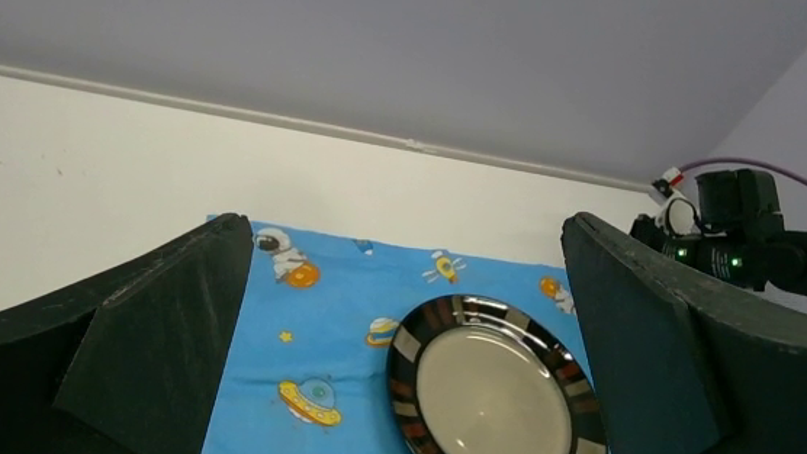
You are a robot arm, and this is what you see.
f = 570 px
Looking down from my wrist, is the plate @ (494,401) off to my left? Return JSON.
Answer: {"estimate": false}
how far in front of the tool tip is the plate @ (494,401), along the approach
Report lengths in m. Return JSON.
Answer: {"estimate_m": 0.075}
